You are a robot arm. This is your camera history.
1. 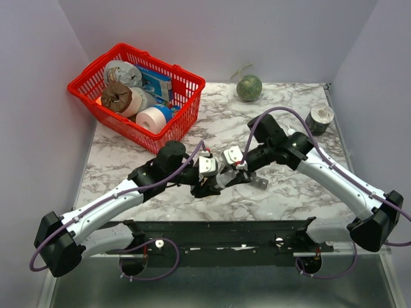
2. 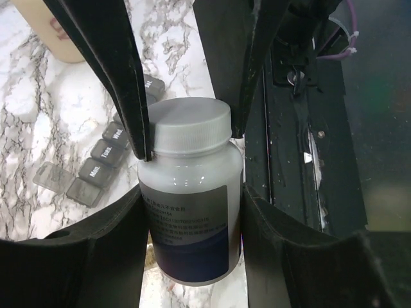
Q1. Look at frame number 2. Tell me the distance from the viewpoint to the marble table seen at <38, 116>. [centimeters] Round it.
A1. about 36 cm

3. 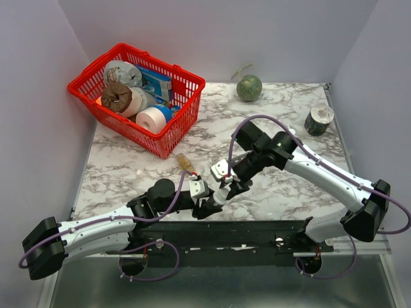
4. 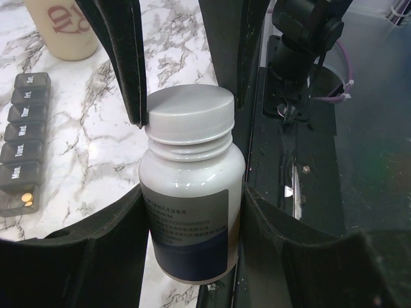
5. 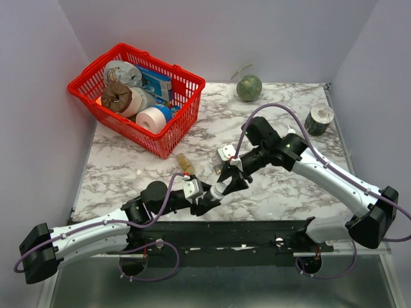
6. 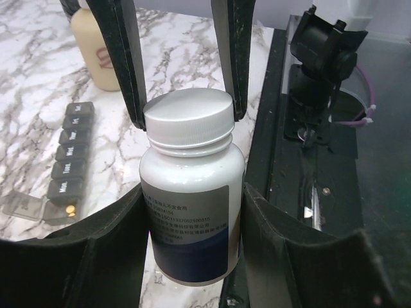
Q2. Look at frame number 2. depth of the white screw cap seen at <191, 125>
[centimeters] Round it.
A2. about 9 cm

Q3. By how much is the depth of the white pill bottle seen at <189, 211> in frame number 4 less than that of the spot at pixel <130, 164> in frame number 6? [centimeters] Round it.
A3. 26 cm

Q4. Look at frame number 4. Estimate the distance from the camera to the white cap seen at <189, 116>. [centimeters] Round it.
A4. about 9 cm

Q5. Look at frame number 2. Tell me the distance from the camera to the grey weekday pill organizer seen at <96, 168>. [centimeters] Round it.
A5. about 32 cm

